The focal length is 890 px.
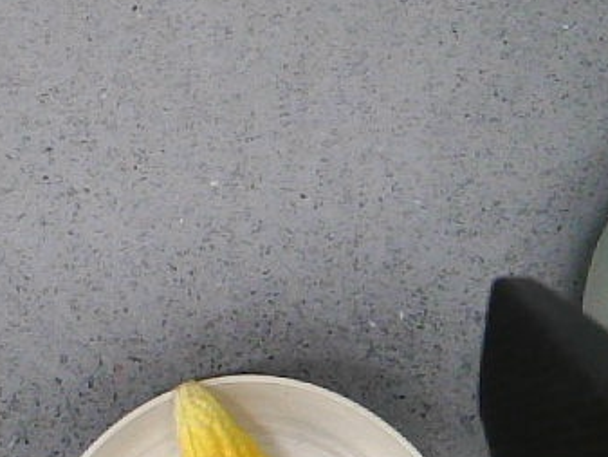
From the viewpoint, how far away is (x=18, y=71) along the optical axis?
1.588 feet

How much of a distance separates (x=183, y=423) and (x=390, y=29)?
0.257 metres

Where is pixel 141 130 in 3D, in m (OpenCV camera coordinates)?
(-0.087, -0.052, 0.472)

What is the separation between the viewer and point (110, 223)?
44.7cm

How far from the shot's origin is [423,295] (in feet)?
1.486

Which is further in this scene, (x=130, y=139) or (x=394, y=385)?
(x=130, y=139)

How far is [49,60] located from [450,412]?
0.281m

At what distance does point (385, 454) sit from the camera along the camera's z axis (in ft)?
1.286

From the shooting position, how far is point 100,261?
0.438 m

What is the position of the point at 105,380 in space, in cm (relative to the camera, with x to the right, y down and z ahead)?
(-9.2, 7.0, 41.6)

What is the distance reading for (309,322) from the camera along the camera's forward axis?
0.437m

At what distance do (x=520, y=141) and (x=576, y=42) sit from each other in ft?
0.250

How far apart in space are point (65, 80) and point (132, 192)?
0.083 metres

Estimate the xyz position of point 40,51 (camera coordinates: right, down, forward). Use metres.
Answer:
(-0.150, -0.100, 0.489)

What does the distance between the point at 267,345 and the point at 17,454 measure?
0.401ft

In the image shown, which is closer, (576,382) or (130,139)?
(576,382)

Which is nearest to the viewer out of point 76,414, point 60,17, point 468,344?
point 76,414

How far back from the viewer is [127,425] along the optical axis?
15.00 inches

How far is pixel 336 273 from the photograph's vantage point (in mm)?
450

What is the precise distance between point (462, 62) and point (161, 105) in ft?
0.564

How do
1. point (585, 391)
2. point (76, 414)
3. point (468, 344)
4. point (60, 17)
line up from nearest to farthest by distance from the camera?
point (585, 391) < point (76, 414) < point (468, 344) < point (60, 17)

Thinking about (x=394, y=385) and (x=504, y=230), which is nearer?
(x=394, y=385)

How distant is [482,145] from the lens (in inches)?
19.16
